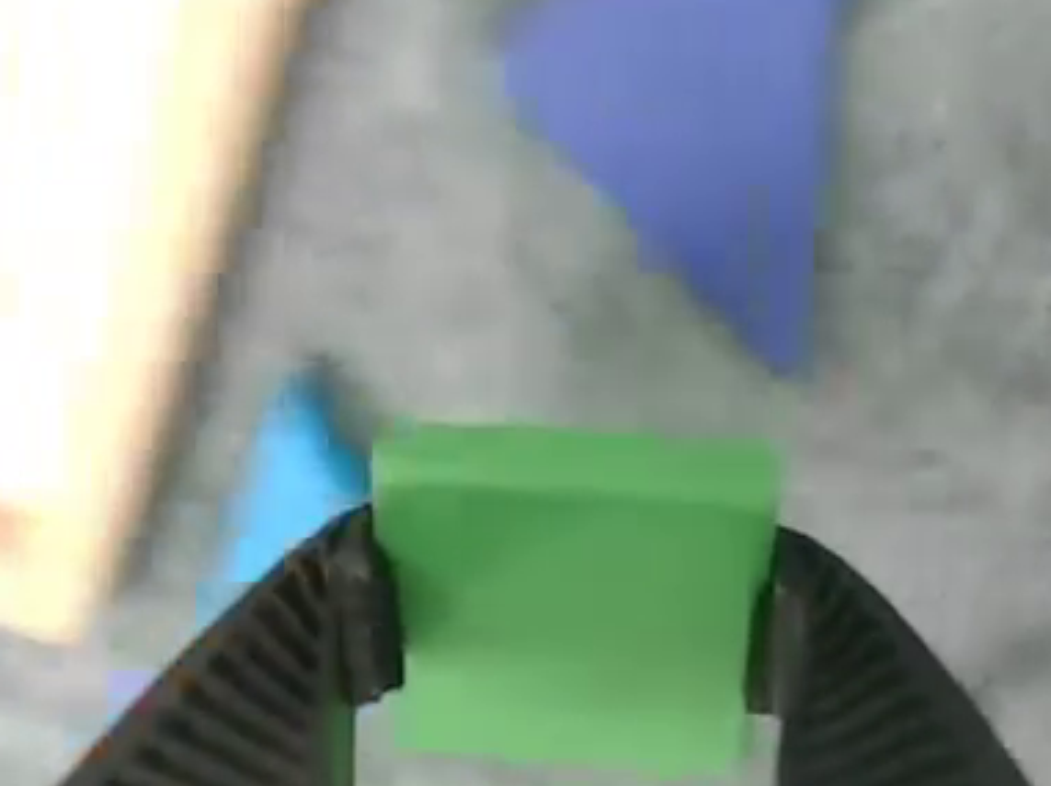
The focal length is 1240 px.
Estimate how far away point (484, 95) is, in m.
0.13
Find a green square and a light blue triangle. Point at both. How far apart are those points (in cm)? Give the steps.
Green square: pixel (572, 530), depth ≈ 11.6 cm
Light blue triangle: pixel (285, 486), depth ≈ 14.3 cm
Difference in the image plane ≈ 3.4 cm
Depth difference = 14.3 - 11.6 = 2.7 cm
Straight-line distance = √(difference in the image plane² + depth difference²) = √(3.4² + 2.7²) = 4.3 cm
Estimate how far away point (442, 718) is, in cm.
12.8
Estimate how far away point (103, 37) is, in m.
0.13
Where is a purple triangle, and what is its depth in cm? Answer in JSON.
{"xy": [718, 114], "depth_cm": 12.7}
